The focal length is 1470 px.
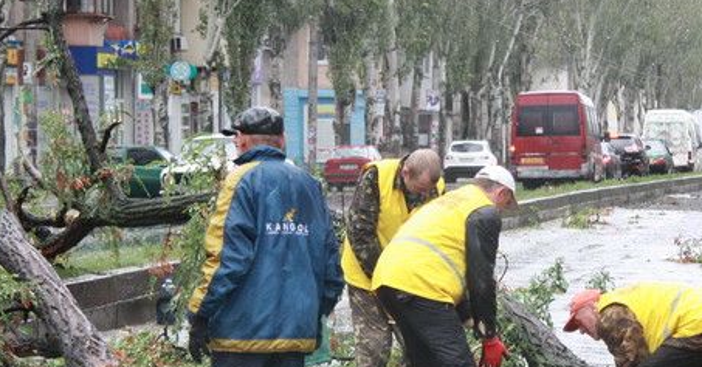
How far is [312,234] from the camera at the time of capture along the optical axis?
18.9ft

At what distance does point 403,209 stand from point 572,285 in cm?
872

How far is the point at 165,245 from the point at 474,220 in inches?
201

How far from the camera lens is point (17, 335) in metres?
10.1

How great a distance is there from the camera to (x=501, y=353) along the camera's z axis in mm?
6743

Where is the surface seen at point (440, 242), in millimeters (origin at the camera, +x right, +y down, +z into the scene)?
(400, 262, 6570)

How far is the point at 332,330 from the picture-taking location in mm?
11178

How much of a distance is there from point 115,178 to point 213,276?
18.4 ft

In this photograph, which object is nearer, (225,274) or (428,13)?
(225,274)

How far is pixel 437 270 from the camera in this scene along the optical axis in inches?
256

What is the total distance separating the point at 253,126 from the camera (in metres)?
5.86

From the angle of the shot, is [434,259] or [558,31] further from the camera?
[558,31]

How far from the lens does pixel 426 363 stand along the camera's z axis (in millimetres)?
6869

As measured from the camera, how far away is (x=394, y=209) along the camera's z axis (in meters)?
7.69

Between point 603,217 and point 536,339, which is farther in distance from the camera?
point 603,217

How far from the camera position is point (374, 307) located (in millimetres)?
7687

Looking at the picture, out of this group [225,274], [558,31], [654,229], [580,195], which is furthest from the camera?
[558,31]

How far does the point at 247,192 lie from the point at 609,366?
5680 mm

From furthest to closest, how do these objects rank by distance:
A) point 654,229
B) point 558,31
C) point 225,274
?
point 558,31 > point 654,229 > point 225,274

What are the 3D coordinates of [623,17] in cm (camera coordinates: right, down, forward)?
(1204, -732, 6509)

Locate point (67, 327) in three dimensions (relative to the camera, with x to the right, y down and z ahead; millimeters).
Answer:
(-1631, 829, 8474)

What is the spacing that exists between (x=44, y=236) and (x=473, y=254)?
629 cm

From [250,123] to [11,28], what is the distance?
529 centimetres
